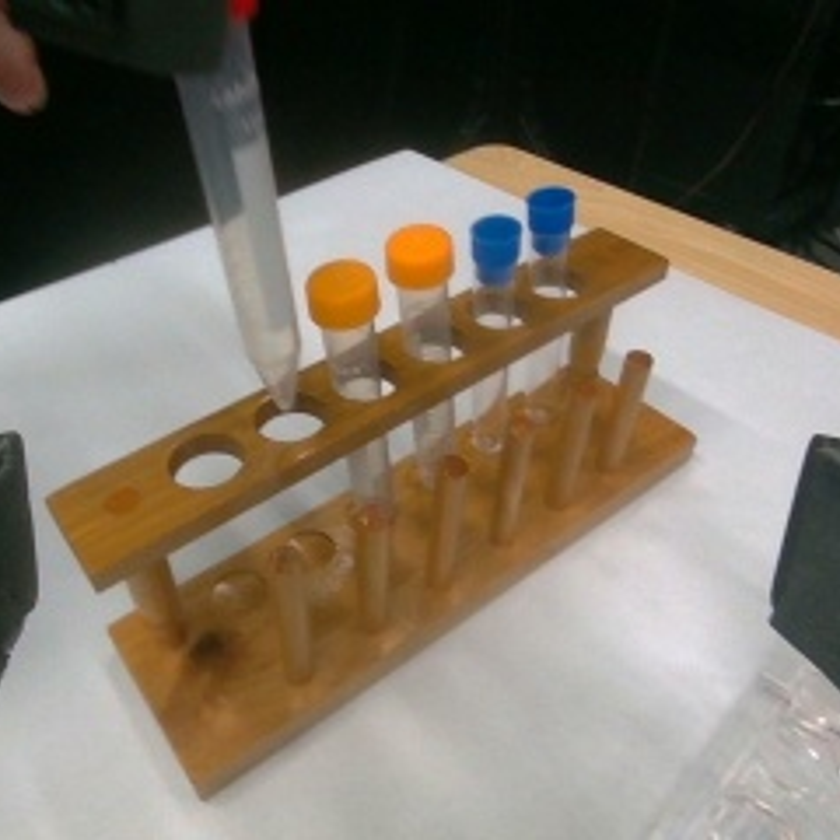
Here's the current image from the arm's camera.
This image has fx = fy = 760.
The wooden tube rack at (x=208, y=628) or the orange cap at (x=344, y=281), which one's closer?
the orange cap
